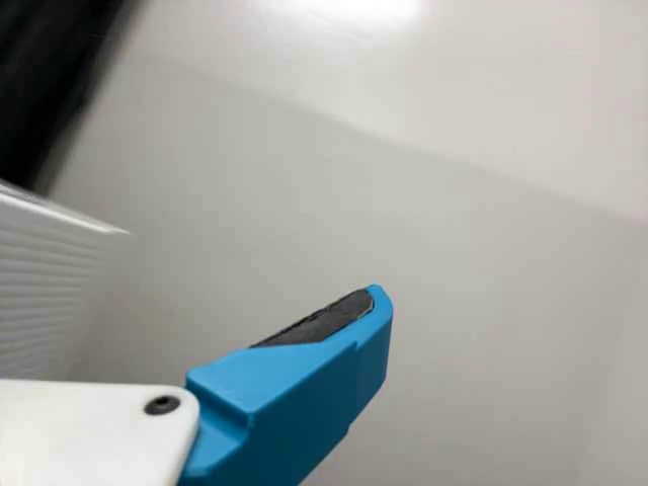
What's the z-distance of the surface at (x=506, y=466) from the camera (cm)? Approximately 77.9 cm
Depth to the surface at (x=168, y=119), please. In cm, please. Approximately 97.9 cm
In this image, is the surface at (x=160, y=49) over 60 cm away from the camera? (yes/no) Yes
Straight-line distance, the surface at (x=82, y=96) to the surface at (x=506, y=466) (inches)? Approximately 43.8 in
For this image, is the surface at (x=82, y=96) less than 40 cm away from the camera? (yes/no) No
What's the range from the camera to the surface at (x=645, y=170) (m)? Approximately 0.859 m
